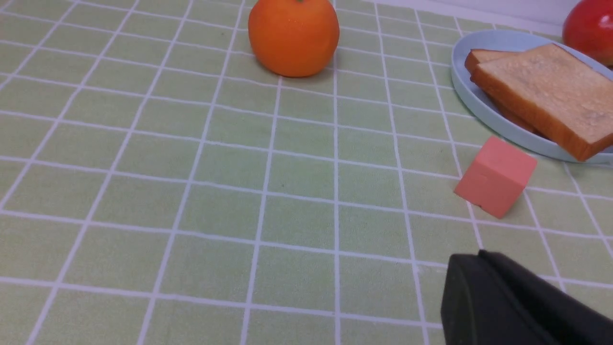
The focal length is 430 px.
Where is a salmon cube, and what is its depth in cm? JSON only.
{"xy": [495, 176], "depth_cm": 28.3}
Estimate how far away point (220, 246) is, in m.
0.25
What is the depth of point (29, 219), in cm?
23.6
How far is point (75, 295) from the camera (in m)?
0.21
